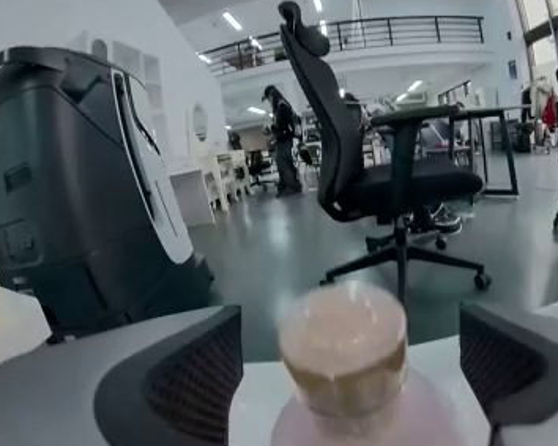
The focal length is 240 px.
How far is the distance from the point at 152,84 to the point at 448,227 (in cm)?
291.4

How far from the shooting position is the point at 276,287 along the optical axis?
117.8 centimetres

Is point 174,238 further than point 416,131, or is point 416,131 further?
point 174,238

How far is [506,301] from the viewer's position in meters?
0.57

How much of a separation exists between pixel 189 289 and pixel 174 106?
8.044 feet

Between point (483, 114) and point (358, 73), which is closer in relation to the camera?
point (483, 114)

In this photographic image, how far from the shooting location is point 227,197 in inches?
157.04

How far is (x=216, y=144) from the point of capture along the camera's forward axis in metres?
3.82

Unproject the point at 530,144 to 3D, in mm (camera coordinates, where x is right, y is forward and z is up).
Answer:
(4907, 2873, 1509)

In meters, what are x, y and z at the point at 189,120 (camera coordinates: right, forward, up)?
(-1.213, 3.040, 1.287)

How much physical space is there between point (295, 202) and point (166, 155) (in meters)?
1.52

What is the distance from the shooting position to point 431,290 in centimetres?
79.7

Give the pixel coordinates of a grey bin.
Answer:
[76,185]

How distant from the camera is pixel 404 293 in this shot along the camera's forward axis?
729mm

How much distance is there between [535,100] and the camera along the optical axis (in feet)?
7.72

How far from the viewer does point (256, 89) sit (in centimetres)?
557.0

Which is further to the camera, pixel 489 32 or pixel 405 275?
pixel 489 32

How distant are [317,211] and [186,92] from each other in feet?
7.73
